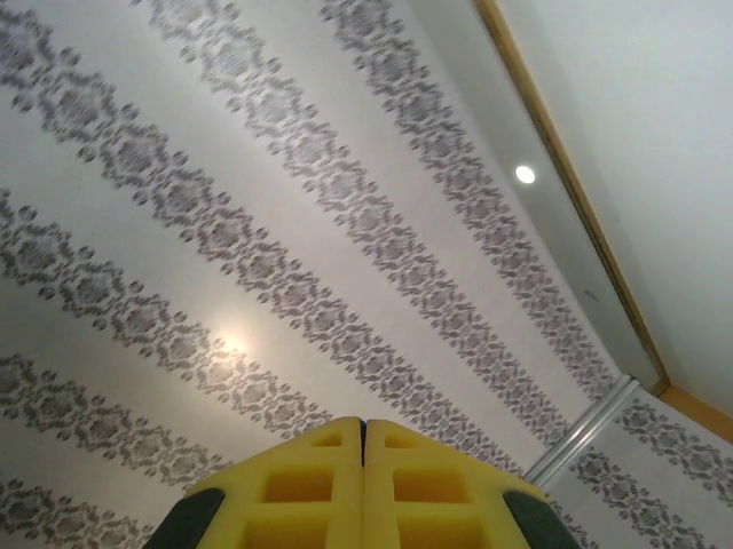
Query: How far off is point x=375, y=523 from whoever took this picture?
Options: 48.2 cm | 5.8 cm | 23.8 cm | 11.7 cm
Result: 5.8 cm
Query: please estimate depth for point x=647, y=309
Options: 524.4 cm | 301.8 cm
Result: 301.8 cm
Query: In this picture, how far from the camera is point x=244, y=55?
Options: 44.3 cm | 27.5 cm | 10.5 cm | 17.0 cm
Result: 44.3 cm
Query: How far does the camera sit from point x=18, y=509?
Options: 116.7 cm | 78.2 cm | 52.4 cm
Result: 52.4 cm
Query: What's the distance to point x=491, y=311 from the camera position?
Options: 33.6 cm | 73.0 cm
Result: 73.0 cm
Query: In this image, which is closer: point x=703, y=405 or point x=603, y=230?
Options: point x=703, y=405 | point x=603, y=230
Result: point x=603, y=230
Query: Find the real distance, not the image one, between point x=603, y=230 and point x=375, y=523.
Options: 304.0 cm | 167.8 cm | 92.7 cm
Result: 304.0 cm
